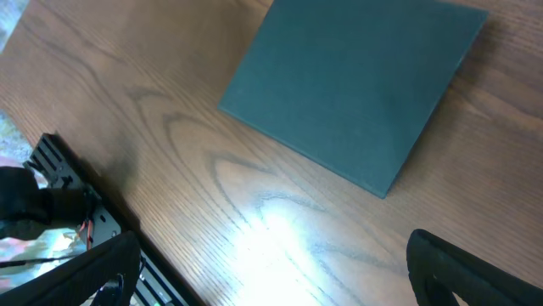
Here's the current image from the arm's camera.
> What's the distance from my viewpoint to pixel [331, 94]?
That's 26.8 centimeters.
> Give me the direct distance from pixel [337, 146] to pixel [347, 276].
The distance is about 15.9 centimeters.
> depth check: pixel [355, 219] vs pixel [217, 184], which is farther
It would be pixel [217, 184].
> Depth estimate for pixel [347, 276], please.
Roughly 31.3 centimeters from the viewpoint.
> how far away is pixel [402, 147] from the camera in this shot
Approximately 23.7 centimeters.
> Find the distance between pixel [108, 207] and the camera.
Approximately 44.3 centimeters.
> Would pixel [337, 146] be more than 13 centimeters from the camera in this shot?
yes
